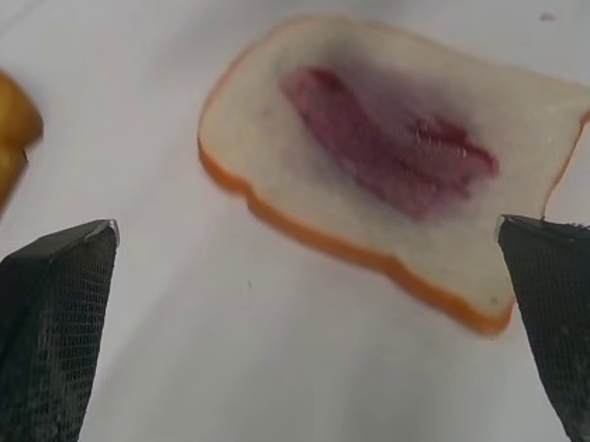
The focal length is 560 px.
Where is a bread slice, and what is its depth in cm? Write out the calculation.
Location: (516, 148)
Edges: (220, 79), (542, 213)
Span in the image = √((542 - 220)² + (213 - 79)²) = 349 px
True span ≈ 13.2 cm
Distance = focal length · true span / span in the image = 560 · 13.2 / 349 = 21.2 cm
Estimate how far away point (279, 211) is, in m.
0.201
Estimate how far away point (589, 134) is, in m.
0.215
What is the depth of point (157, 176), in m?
0.226
